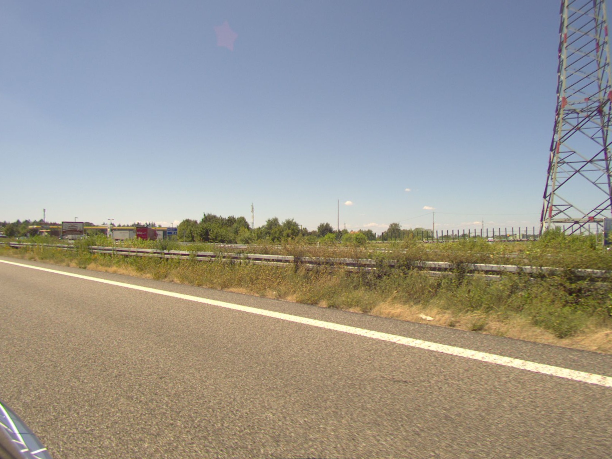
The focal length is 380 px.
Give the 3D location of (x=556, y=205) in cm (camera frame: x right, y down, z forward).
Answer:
(3146, -293, 4748)

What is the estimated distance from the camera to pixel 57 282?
11.6 metres

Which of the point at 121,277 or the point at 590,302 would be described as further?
the point at 121,277

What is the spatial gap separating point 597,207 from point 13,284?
64.1 m

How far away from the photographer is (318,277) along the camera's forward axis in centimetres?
937

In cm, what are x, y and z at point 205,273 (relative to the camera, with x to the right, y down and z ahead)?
(-298, 128, 1133)

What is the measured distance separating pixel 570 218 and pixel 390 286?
48981 millimetres

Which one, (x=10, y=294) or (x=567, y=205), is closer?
(x=10, y=294)

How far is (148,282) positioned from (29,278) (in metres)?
4.97

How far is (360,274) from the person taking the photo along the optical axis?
8.64m

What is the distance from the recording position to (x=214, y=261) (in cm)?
1249

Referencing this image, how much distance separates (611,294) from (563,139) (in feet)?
192

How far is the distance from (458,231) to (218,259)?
3824 centimetres

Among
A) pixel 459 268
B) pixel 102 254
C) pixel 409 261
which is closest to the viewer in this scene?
pixel 459 268

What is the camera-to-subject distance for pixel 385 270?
8.31 m

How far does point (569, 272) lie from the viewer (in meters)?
6.16

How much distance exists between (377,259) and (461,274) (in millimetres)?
1872

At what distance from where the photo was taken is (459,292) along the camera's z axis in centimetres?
690

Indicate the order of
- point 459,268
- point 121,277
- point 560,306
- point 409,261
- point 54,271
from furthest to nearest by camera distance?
point 54,271
point 121,277
point 409,261
point 459,268
point 560,306

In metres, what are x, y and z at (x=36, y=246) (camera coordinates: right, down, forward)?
(-17.71, 1.08, 25.33)

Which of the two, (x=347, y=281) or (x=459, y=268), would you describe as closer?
(x=459, y=268)

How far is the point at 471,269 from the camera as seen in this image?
23.7 feet

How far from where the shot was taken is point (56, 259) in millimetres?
20329
